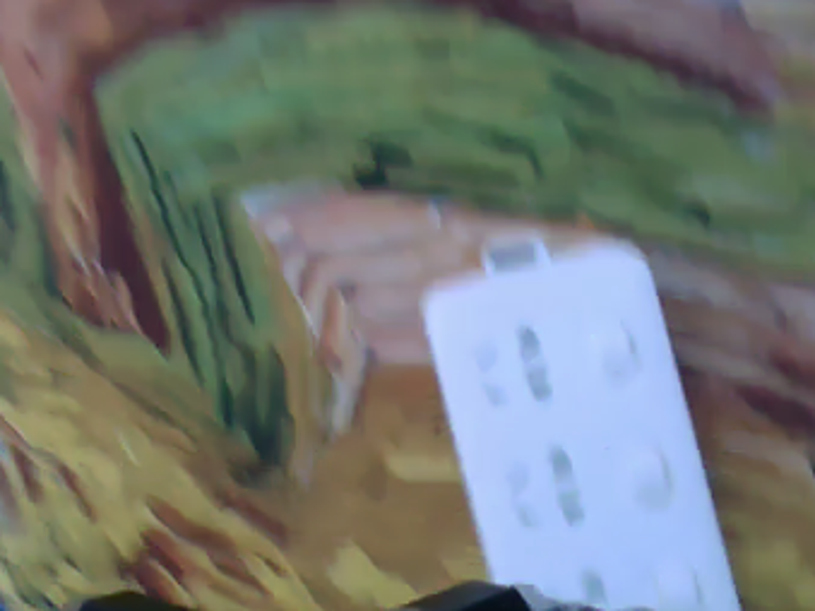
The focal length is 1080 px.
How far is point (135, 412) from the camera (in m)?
0.379
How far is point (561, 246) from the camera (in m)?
0.374
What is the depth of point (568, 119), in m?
0.374
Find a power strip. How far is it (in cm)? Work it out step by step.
Location: (544, 328)
Endpoints: (480, 531), (703, 472)
Span in pixels = √((703 - 480)² + (531 - 472)²) = 231 px
Actual span ≈ 7.3 cm
Distance from the camera = focal length × actual span / span in pixels = 1080 × 7.3 / 231 = 34.1 cm
